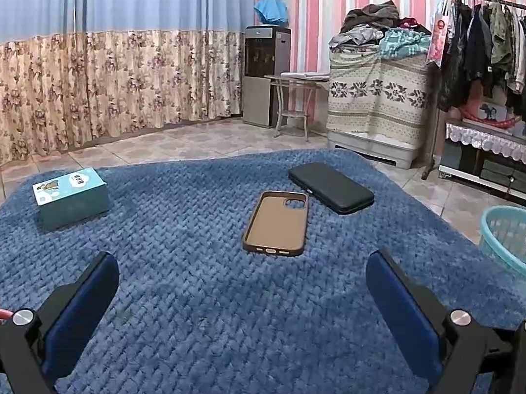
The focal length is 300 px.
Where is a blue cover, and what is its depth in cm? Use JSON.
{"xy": [231, 369], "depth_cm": 20.6}
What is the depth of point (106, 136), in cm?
244.9
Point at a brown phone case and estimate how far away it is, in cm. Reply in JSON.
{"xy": [277, 226], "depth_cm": 40.5}
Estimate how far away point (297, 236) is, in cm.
37.7
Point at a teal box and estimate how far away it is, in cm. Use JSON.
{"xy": [73, 197], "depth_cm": 38.4}
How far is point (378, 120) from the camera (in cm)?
206.1
